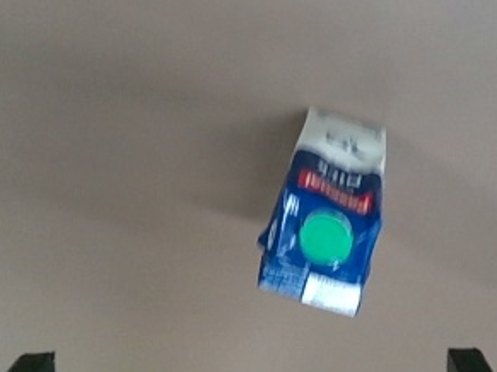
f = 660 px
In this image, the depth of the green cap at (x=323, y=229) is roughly 0.46 m.
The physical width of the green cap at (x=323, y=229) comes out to 0.04 m.
